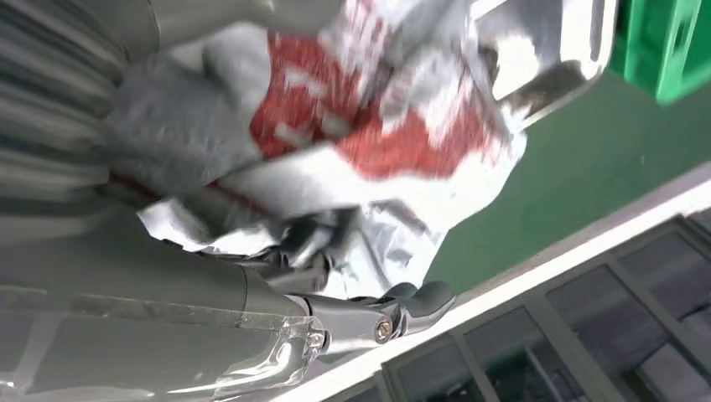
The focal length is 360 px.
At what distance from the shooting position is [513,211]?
47.7 centimetres

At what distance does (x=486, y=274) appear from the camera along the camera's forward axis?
1.884 feet

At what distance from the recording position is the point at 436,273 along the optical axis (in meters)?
0.525
